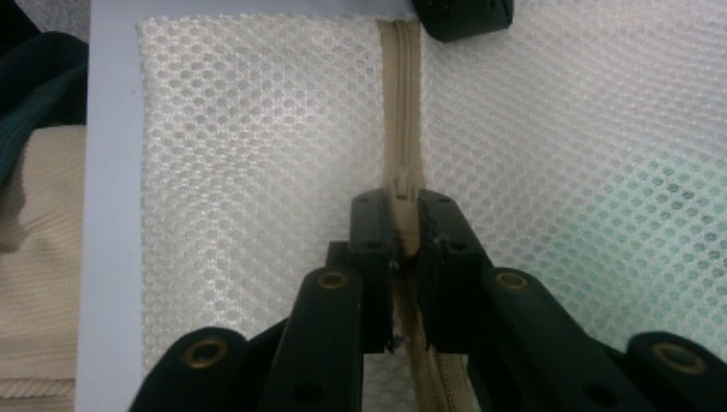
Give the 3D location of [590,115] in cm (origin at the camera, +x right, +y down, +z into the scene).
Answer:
(7.9, -3.1, 12.9)

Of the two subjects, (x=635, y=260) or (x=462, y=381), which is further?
(x=635, y=260)

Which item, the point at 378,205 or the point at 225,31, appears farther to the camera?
the point at 225,31

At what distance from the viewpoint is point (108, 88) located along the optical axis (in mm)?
126

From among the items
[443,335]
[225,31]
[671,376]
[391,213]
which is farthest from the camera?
[225,31]

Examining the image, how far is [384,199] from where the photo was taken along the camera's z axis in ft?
0.32

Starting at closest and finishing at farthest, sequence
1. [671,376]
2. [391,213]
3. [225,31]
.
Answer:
[671,376], [391,213], [225,31]

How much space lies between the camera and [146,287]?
112 mm

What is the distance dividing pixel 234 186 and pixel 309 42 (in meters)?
0.05

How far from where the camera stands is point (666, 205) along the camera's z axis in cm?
11.9

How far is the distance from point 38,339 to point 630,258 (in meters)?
0.24

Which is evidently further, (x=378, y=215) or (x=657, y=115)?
(x=657, y=115)

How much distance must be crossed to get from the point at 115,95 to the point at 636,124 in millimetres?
178

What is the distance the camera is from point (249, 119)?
121 mm

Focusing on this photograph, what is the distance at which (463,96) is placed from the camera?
0.13m

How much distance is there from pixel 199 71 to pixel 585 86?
132mm

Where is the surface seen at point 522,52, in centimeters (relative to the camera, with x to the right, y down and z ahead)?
(5.8, -5.5, 13.4)

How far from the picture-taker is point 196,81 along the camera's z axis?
0.389 ft

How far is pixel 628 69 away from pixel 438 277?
0.12 metres

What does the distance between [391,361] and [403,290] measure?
0.055 ft

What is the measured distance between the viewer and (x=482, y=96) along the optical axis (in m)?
0.13

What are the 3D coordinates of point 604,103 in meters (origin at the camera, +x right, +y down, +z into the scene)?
(0.085, -0.036, 0.130)

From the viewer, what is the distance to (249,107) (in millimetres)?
121
